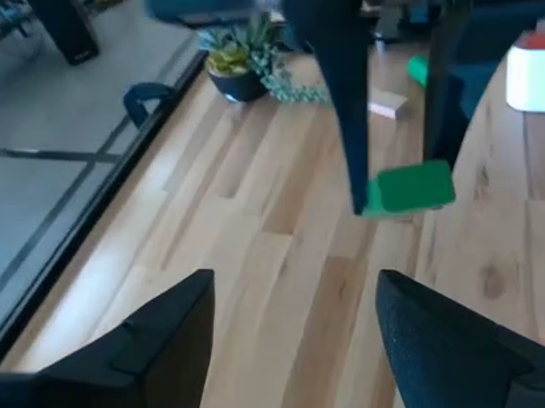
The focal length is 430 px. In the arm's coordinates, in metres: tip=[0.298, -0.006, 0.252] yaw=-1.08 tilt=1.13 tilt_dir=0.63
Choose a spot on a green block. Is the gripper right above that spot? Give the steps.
Green block: at (410, 188)
Going straight down, the gripper lands: below the picture
Error right in the picture ≈ 0.036 m
Error up in the picture ≈ 0.042 m
Picture right, in the arm's axes = (cos(yaw), sin(yaw)) = (cos(-1.08), sin(-1.08)) = (0.471, -0.882)
Picture up, in the arm's axes = (-sin(yaw), cos(yaw)) = (0.882, 0.471)
Move = error right × picture right + error up × picture up = 0.036 × (0.471, -0.882) + 0.042 × (0.882, 0.471) = (0.054, -0.012) m
Goal = tip + move = (0.298, -0.006) + (0.054, -0.012) = (0.352, -0.018) m
Distance to move = √(0.054² + (-0.012)²) = 0.055 m
Lined up (within 0.02 m)? 0.055 ≥ 0.02, so no
